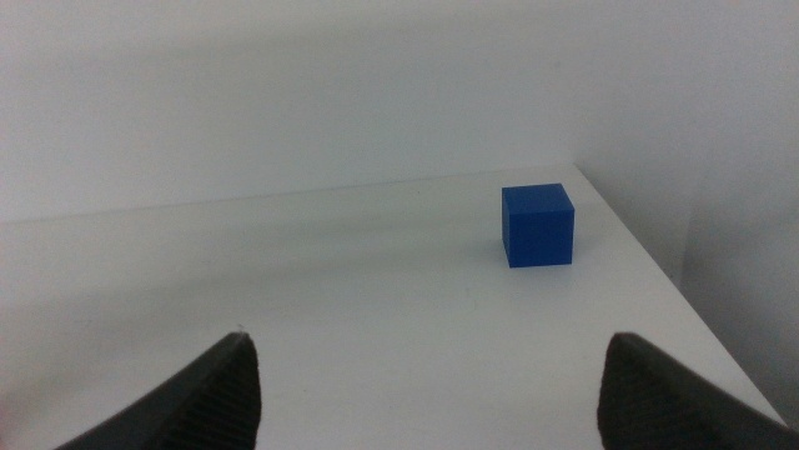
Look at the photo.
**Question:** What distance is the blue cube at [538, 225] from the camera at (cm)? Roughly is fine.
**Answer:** 44 cm

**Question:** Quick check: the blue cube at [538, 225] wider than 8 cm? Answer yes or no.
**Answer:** no

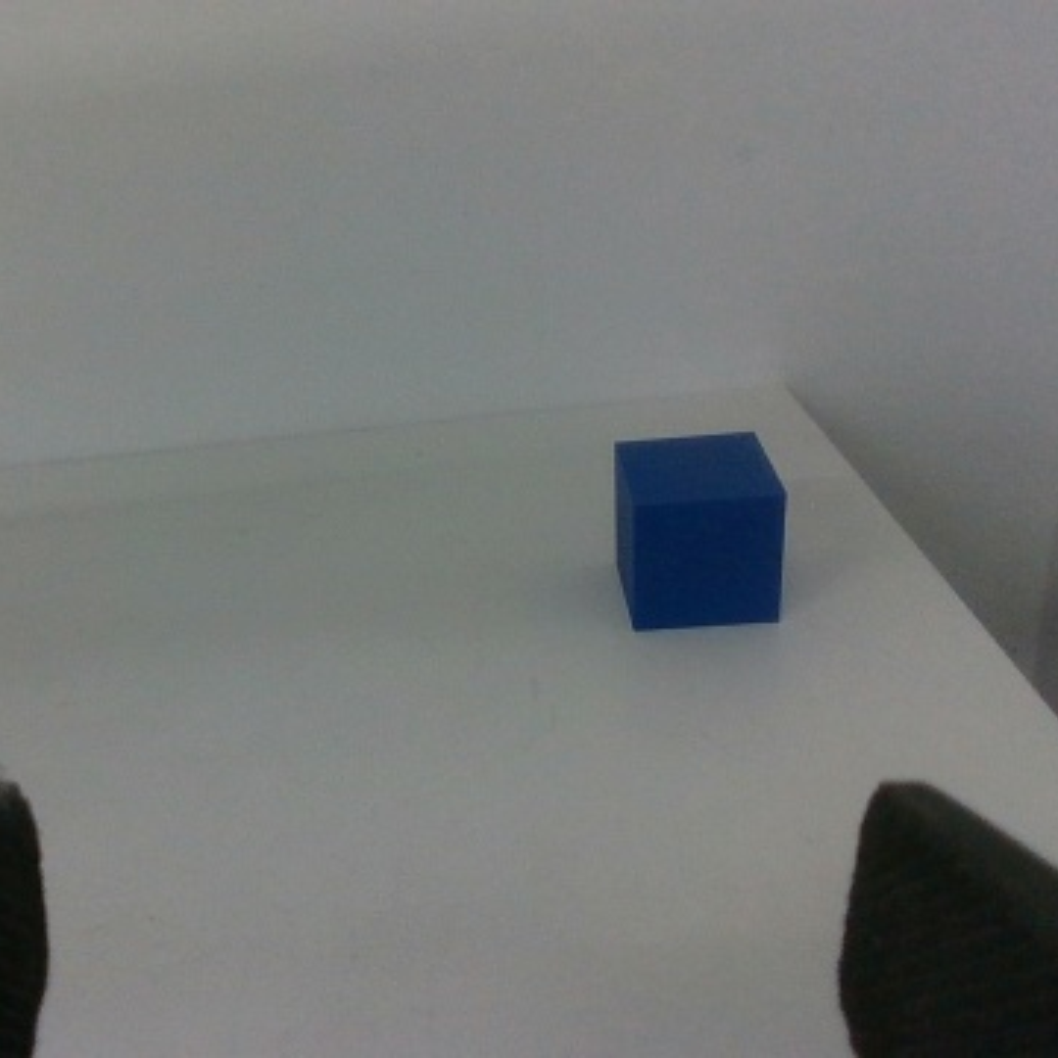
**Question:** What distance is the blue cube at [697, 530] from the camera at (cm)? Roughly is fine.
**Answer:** 44 cm

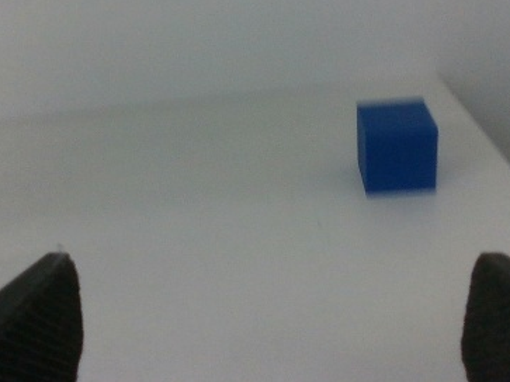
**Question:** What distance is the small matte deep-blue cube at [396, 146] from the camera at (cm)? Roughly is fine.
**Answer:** 44 cm

